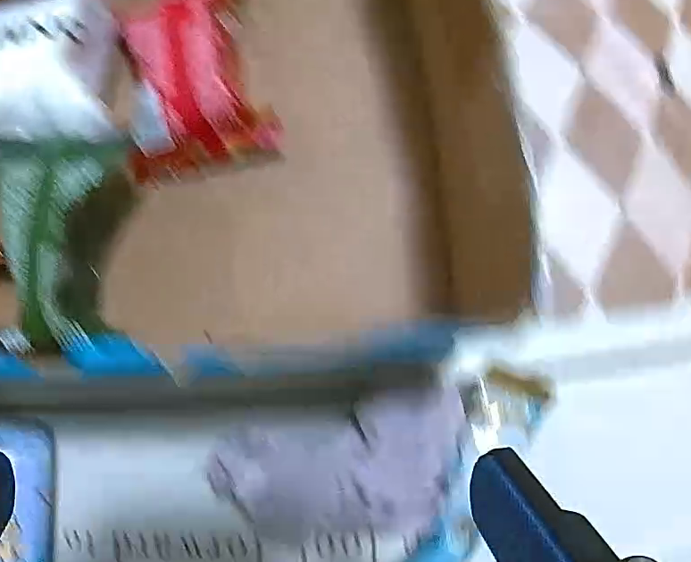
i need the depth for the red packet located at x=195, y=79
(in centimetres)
23.2
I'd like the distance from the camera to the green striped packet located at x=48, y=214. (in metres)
0.204
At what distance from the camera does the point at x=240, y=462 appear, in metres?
0.233
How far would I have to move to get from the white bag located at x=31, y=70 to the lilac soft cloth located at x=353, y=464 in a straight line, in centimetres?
23.1
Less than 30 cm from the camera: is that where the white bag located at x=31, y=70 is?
yes
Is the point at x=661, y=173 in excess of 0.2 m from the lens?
yes
